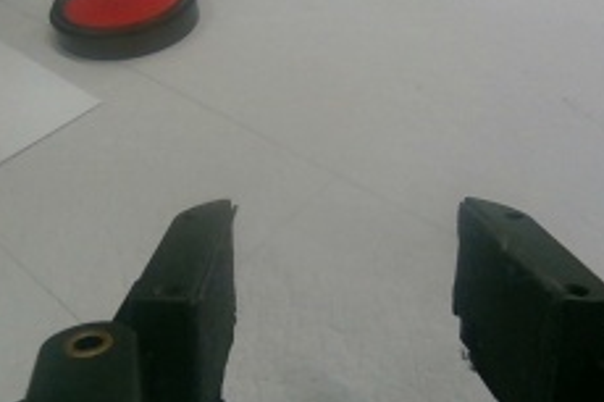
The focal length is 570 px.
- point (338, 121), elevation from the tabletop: 0.0 centimeters
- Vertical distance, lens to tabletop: 13.7 centimeters
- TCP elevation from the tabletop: 4.8 centimeters
